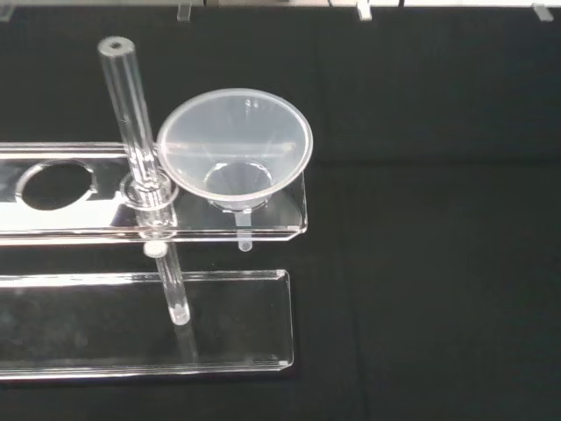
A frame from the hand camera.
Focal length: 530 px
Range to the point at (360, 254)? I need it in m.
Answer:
0.54
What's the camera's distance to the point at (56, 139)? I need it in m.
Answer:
0.62
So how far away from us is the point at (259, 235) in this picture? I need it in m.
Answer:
0.32
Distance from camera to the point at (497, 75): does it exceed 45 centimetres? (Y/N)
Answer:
Y.
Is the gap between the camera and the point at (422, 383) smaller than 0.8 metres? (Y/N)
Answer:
Y.
